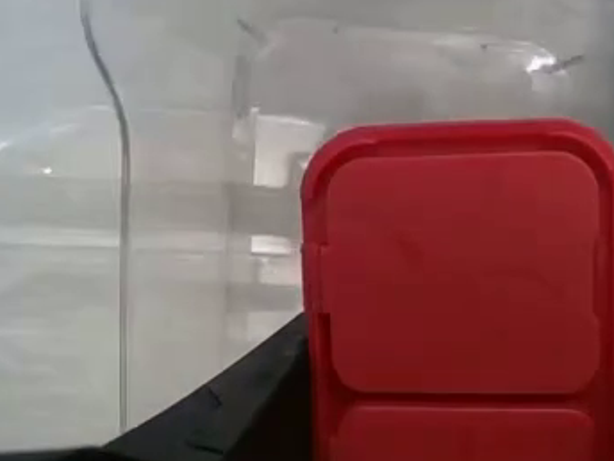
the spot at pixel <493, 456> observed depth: 7.9 cm.
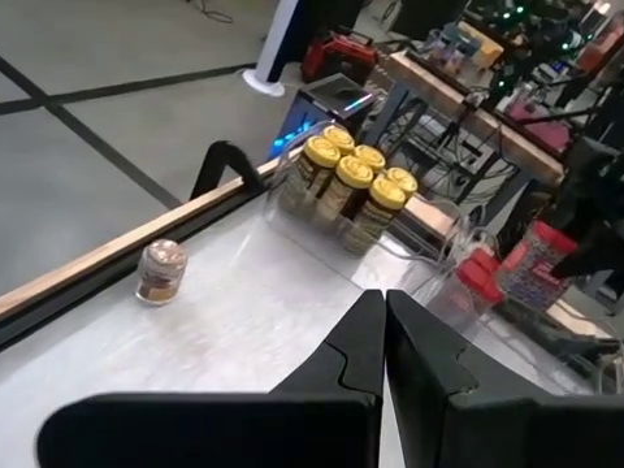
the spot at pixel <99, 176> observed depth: 173.1 cm.
